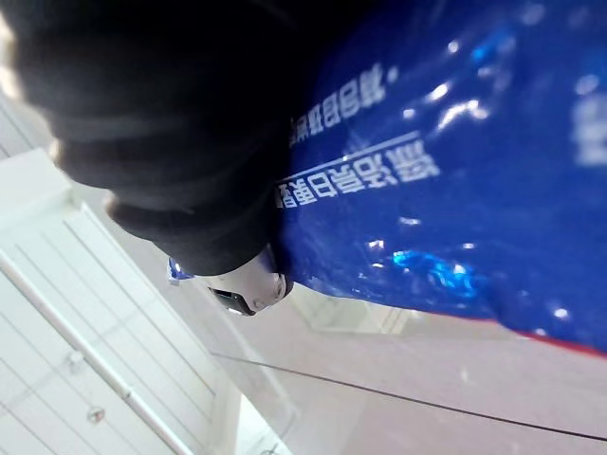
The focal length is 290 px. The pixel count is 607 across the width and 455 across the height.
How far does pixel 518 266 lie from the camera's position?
41 millimetres

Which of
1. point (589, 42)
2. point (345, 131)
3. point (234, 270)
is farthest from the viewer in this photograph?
point (234, 270)

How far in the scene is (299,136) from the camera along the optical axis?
58mm

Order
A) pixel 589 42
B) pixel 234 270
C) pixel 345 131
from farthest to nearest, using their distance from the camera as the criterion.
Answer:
pixel 234 270 > pixel 345 131 > pixel 589 42

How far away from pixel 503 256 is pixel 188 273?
0.079 meters

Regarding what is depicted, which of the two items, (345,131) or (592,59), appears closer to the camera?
(592,59)

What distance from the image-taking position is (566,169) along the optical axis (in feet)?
0.106

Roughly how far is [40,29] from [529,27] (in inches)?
2.43

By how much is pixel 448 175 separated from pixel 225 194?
0.047m

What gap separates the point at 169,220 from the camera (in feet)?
0.226

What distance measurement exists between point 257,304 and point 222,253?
32 millimetres

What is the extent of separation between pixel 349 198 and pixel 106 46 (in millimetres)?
46

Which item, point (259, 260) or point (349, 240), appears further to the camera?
point (259, 260)

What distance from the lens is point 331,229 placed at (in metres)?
0.067

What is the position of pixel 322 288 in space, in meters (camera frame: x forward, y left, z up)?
(0.084, -0.008, -0.015)

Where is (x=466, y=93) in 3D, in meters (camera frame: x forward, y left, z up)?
(0.036, -0.022, 0.018)

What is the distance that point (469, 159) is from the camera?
0.040 metres

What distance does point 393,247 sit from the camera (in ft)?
0.187

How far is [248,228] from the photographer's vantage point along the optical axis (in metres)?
0.078

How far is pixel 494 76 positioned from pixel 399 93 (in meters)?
0.012

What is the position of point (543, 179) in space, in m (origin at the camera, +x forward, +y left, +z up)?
(0.034, -0.030, 0.007)

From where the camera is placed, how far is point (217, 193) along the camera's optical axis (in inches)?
2.62

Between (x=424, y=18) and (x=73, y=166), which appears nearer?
(x=424, y=18)
